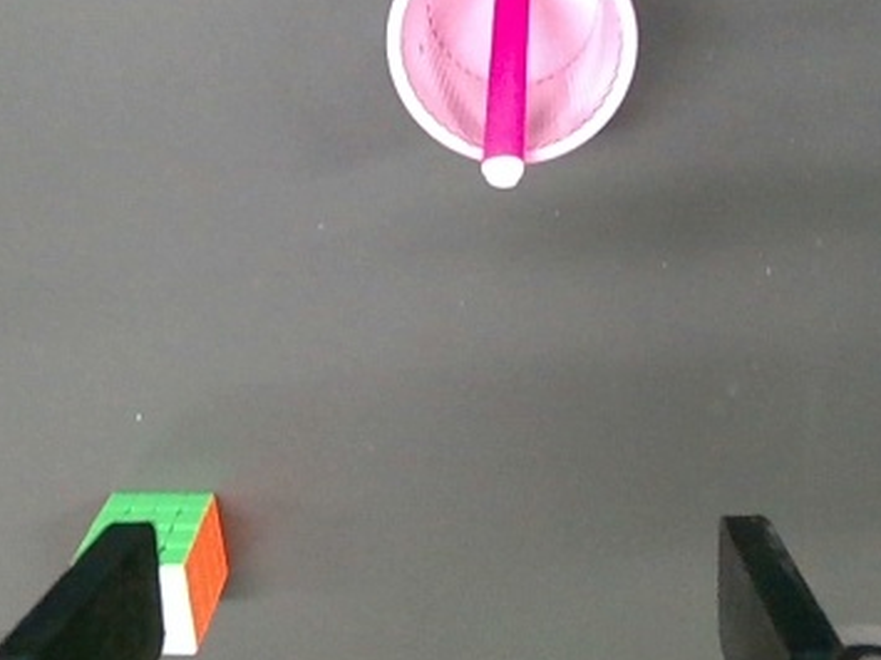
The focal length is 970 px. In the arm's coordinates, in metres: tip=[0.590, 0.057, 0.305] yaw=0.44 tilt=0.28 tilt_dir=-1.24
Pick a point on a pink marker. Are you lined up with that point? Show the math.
Pink marker: at (509, 23)
Spot straight below the gripper: (492, 189)
Offset right in the image ≈ 0.006 m
Offset up in the image ≈ 0.051 m
Image right, in the arm's axes = (cos(yaw), sin(yaw)) = (cos(0.44), sin(0.44)) = (0.905, 0.426)
Image up, in the arm's axes = (-sin(yaw), cos(yaw)) = (-0.426, 0.905)
Move = offset right * image right + offset up * image up = 0.006 * (0.905, 0.426) + 0.051 * (-0.426, 0.905) = (-0.016, 0.049) m
Goal = tip + move = (0.590, 0.057) + (-0.016, 0.049) = (0.574, 0.106) m
Distance to move = sqrt((-0.016)^2 + 0.049^2) = 0.052 m
Lined up (within 0.02 m)? 0.052 >= 0.02, so no
